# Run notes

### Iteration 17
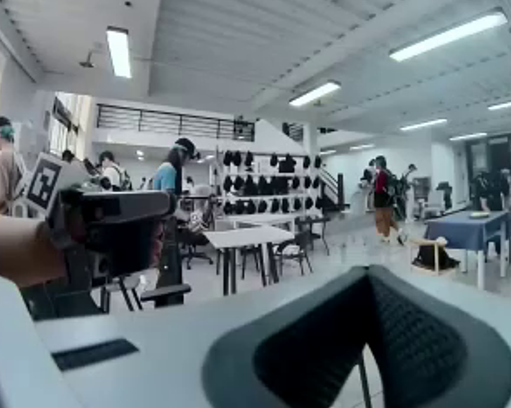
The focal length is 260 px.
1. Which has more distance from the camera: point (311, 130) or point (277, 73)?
point (311, 130)
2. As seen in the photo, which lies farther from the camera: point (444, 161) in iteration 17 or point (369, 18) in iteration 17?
point (444, 161) in iteration 17
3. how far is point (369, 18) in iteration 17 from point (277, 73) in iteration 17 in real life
195 cm

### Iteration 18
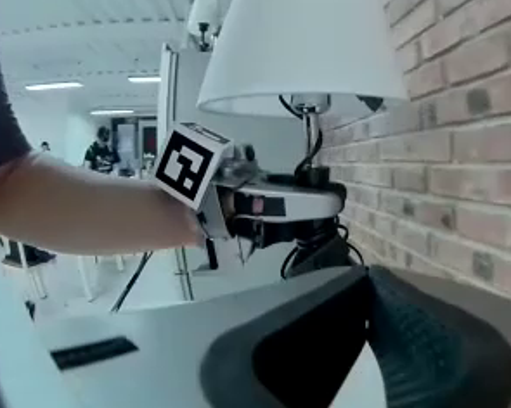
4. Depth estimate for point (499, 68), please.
19 cm
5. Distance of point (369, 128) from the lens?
59 cm
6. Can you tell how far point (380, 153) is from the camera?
55 cm
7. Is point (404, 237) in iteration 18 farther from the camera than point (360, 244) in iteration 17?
nope
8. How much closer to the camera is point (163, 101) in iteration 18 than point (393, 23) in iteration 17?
82 cm
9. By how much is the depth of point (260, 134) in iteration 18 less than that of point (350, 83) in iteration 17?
290 cm
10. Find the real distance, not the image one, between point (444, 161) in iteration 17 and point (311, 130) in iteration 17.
277 cm
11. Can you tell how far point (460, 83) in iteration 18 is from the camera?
27 cm
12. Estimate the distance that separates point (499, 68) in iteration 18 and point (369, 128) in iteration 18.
40 cm
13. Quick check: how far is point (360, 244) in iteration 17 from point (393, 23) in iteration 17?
389 cm
